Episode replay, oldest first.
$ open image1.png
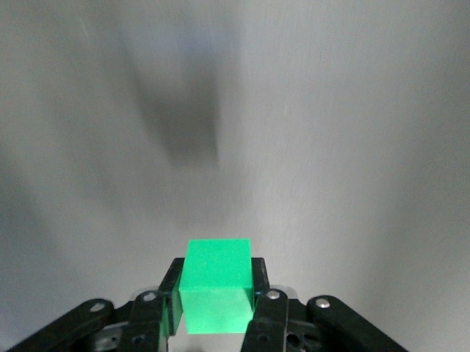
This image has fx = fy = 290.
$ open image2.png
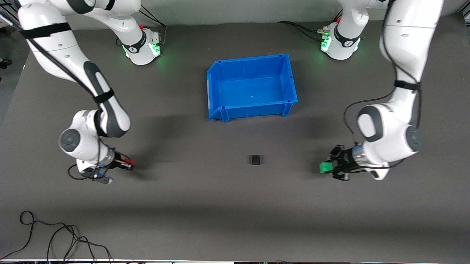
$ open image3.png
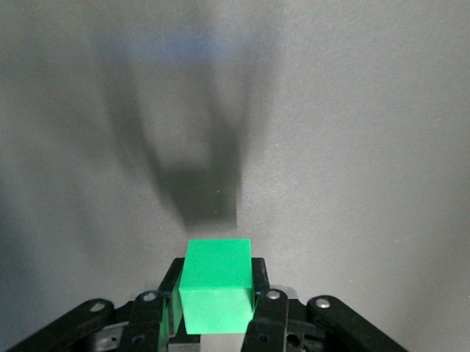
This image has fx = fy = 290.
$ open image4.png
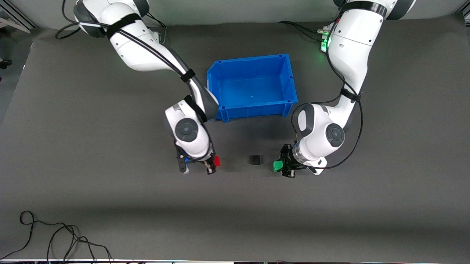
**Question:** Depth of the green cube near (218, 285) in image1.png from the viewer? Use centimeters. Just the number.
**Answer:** 12.8

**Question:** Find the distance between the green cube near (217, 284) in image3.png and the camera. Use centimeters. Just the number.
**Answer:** 12.8

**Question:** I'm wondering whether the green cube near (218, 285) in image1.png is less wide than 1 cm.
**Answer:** no

